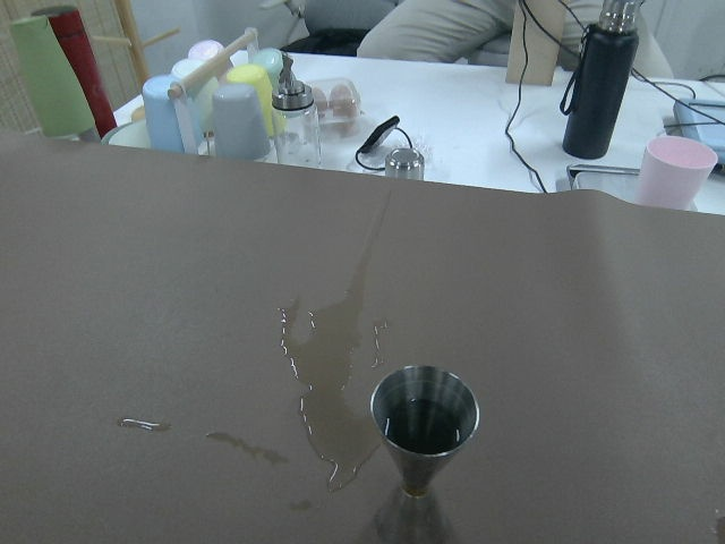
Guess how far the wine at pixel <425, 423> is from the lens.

Approx. 26.1 centimeters

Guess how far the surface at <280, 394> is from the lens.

Approx. 38.1 centimeters

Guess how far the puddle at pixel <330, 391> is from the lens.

Approx. 38.2 centimeters

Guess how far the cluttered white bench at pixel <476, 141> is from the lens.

Approx. 90.4 centimeters

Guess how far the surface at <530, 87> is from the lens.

Approx. 107.3 centimeters

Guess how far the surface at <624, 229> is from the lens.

Approx. 52.4 centimeters

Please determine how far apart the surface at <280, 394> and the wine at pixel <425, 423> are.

Approx. 15.1 centimeters

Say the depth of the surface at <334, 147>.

Approx. 89.2 centimeters

